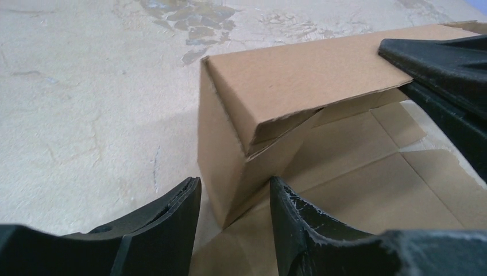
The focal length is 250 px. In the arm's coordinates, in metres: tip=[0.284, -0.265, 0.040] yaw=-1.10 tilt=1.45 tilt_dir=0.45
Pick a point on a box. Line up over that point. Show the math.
Box: at (267, 118)
Spot straight below the gripper: (234, 182)
Gap right in the picture: about 0.001 m
Gap up in the picture: about -0.009 m, after correcting for the viewing angle (in raw pixels, the point is above the landing spot)
Picture right, in the arm's axes = (cos(yaw), sin(yaw)) = (cos(-1.10), sin(-1.10)) = (0.454, -0.891)
Picture up, in the arm's axes = (-sin(yaw), cos(yaw)) = (0.891, 0.454)
Move = gap right * picture right + gap up * picture up = 0.001 * (0.454, -0.891) + (-0.009) * (0.891, 0.454) = (-0.008, -0.005) m
Goal = tip + move = (0.284, -0.265) + (-0.008, -0.005) = (0.276, -0.270) m
Length of the move = sqrt((-0.008)^2 + (-0.005)^2) = 0.009 m
Lined up to begin with (within 0.02 m)? 0.009 < 0.02, so yes
